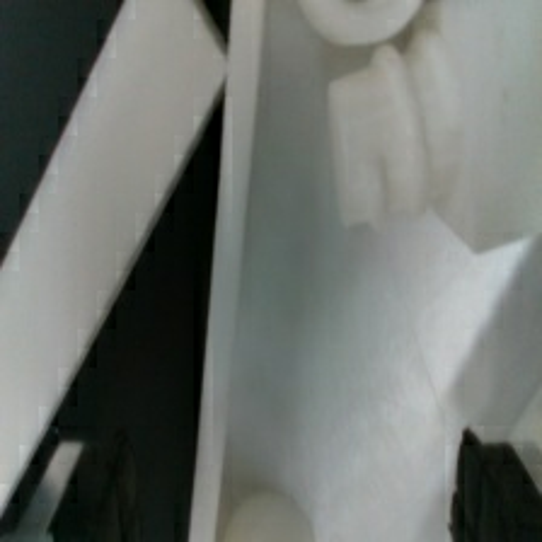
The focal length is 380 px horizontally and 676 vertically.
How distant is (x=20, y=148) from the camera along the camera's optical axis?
0.111m

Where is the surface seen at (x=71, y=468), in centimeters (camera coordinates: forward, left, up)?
(7.2, 3.8, -2.1)

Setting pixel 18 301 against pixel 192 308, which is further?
pixel 192 308

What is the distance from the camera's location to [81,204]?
0.087 m

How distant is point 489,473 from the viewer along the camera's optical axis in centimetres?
7.2

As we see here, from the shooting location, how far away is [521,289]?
0.119 metres

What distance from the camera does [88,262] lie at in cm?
8.9

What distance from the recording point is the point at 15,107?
0.109m

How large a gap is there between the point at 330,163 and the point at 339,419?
47 millimetres

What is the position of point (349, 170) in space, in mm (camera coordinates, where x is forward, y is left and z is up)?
(87, -17, 12)

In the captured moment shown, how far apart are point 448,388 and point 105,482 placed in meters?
0.102

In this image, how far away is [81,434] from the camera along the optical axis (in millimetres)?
126

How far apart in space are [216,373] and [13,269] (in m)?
0.049

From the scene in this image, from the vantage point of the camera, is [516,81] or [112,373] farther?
[112,373]

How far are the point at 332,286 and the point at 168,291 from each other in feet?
0.167

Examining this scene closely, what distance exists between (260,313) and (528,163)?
0.072 m

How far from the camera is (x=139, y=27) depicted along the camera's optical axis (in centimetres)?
8.1

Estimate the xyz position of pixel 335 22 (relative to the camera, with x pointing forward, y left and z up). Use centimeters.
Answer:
(8.3, -1.3, 3.0)

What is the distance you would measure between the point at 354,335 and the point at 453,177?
4.4 centimetres

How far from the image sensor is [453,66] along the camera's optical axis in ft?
0.269

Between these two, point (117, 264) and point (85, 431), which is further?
point (85, 431)
